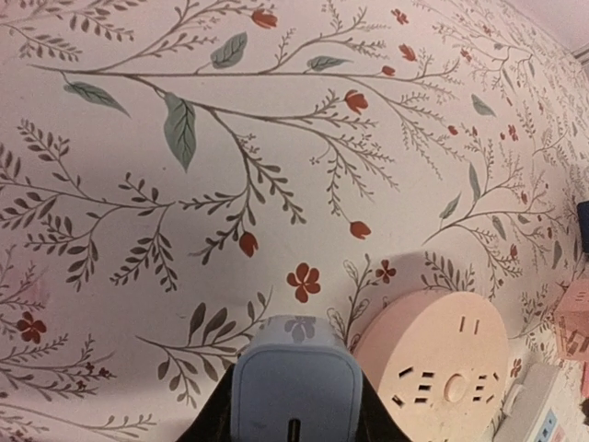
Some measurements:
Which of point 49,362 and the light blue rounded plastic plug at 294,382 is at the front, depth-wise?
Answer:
the light blue rounded plastic plug at 294,382
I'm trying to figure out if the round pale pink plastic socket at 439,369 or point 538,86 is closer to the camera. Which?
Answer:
the round pale pink plastic socket at 439,369
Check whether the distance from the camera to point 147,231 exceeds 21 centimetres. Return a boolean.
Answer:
false
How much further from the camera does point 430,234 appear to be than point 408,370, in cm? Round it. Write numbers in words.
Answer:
five centimetres
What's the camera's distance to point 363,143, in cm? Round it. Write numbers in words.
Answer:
seventeen centimetres
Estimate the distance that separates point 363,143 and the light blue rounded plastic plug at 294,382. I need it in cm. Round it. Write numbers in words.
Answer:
fourteen centimetres
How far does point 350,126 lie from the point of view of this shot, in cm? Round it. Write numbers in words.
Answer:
seventeen centimetres
